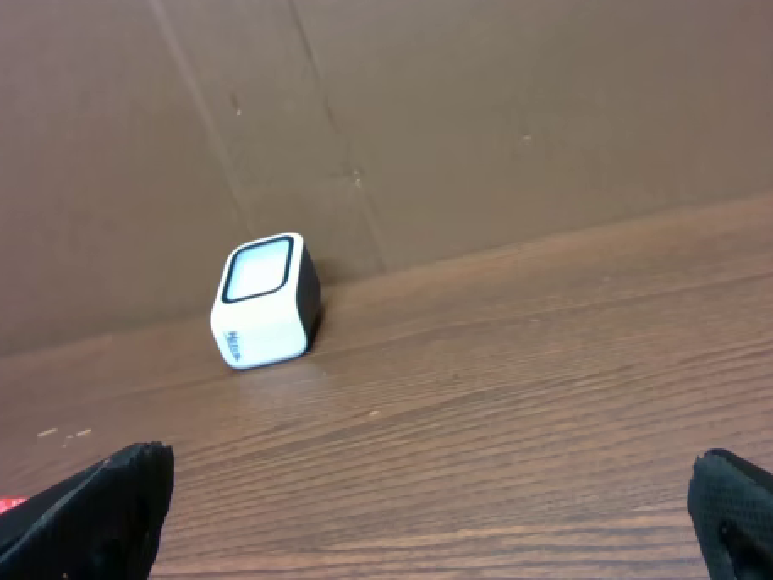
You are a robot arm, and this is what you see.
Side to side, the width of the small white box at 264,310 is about 0.111m.
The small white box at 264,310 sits 0.522m from the camera.
